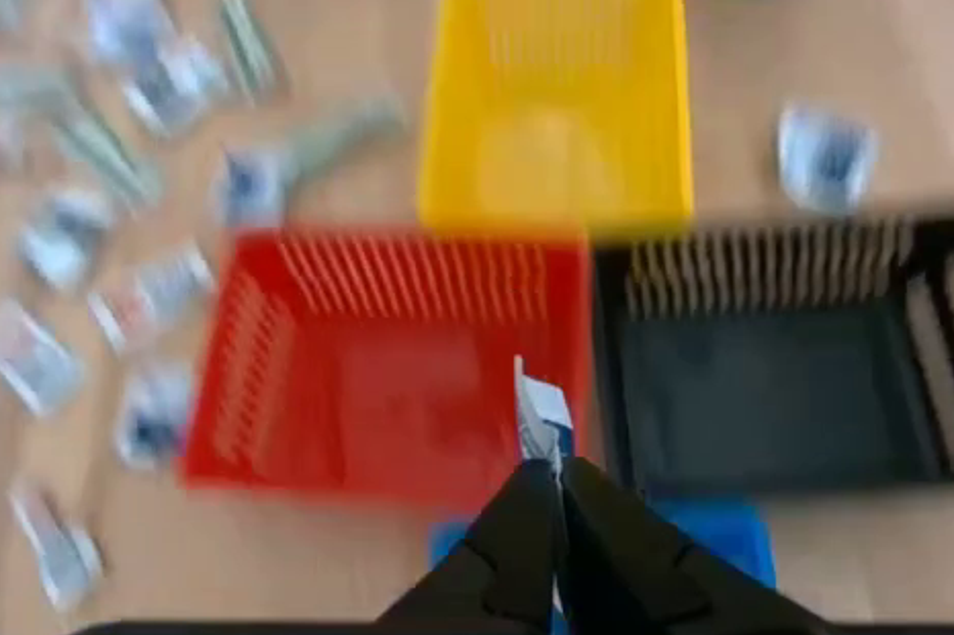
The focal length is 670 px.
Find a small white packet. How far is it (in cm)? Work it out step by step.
Pixel: (19, 349)
Edges: (7, 380), (50, 337)
Size in the image = sqrt((50 - 7)^2 + (380 - 337)^2) = 61 px
True size ≈ 3.0 cm
Depth = focal length * true size / size in the image = 670 * 3.0 / 61 = 33.0 cm
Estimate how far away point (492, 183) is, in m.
0.343
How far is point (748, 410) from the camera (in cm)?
28.8
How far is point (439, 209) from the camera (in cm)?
28.5
